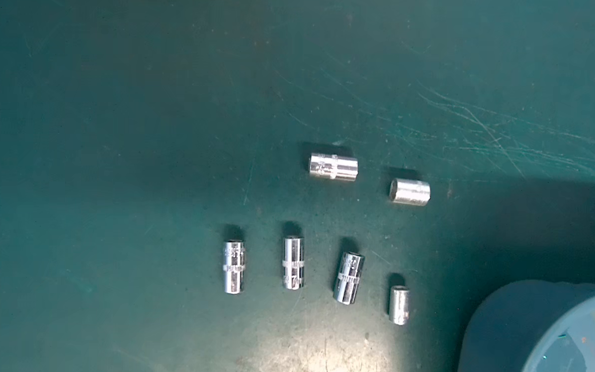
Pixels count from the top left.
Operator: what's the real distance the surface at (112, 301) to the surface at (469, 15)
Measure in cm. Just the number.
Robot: 23.9
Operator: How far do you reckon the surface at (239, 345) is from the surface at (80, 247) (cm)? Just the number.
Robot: 9.4
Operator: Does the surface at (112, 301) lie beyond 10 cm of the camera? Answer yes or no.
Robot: Yes
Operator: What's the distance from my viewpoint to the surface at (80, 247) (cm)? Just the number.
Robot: 17.9
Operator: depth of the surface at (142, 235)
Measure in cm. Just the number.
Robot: 17.9
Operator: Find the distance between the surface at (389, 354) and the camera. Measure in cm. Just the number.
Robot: 18.7
